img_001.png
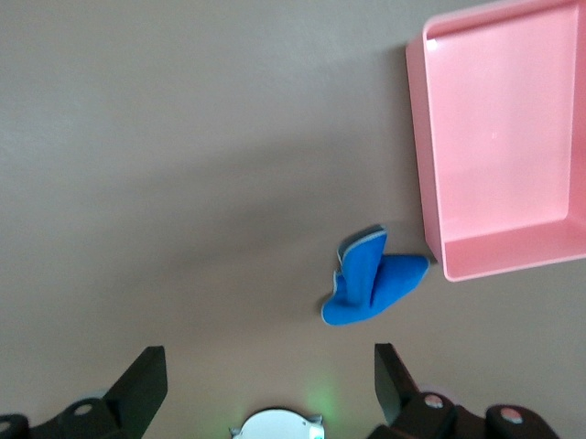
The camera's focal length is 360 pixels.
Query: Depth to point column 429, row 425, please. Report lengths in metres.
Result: 0.093 m
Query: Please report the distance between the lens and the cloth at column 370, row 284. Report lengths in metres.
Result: 0.505 m
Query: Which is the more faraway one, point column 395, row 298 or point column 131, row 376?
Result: point column 395, row 298
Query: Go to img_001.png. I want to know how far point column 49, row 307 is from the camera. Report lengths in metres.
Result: 0.613 m
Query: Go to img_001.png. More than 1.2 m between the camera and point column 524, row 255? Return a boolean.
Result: false
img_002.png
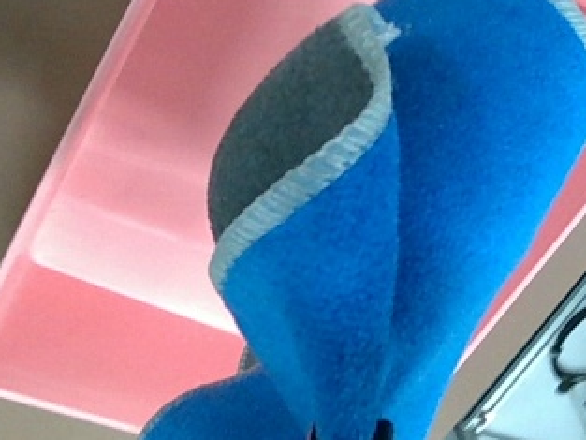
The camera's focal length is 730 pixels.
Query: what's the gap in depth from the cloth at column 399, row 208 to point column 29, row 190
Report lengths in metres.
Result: 0.300 m
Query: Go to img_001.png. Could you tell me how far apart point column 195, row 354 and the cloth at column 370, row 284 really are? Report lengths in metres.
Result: 0.356 m
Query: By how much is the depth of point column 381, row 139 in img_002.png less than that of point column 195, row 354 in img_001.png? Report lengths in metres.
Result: 0.509 m
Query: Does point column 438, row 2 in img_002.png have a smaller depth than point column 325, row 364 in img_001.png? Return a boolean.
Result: true
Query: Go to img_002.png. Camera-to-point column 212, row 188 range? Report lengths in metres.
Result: 0.155 m
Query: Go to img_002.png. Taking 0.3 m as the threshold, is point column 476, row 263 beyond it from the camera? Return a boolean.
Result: false
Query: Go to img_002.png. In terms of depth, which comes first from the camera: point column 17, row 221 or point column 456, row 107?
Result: point column 456, row 107
